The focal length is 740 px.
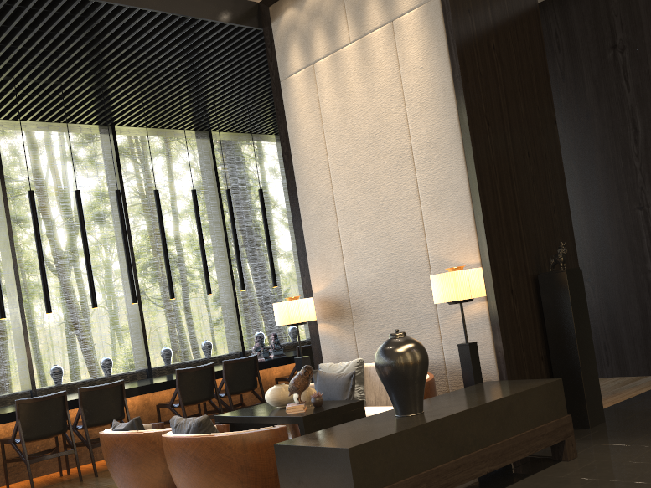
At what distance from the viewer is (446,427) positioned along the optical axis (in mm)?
3929

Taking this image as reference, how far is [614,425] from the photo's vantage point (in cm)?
550

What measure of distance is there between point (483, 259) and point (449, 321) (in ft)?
1.94

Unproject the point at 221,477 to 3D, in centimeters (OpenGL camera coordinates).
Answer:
(-58, -130, -403)

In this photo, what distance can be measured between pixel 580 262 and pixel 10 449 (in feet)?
20.4

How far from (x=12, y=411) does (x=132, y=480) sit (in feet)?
8.44

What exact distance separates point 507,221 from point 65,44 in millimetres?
4312

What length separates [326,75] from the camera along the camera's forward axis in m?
6.69

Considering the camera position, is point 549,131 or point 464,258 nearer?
point 464,258

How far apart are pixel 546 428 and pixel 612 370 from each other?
3.90m

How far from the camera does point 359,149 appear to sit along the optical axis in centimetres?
643

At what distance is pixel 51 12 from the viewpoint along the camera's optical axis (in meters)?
6.19

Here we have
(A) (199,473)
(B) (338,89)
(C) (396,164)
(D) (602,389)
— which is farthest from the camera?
(D) (602,389)

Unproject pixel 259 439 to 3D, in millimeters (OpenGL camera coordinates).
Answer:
(-372, -1097, -4089)

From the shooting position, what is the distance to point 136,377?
9.24 meters

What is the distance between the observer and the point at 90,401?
670 cm

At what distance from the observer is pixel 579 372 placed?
18.3 ft

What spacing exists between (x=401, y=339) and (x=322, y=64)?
11.0ft

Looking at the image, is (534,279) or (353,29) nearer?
(534,279)

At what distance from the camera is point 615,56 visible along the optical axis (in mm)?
7895

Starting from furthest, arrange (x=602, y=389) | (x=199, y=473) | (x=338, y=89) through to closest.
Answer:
(x=602, y=389), (x=338, y=89), (x=199, y=473)

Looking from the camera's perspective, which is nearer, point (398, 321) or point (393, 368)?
point (393, 368)

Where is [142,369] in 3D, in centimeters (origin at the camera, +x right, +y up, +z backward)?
(-233, -160, -931)
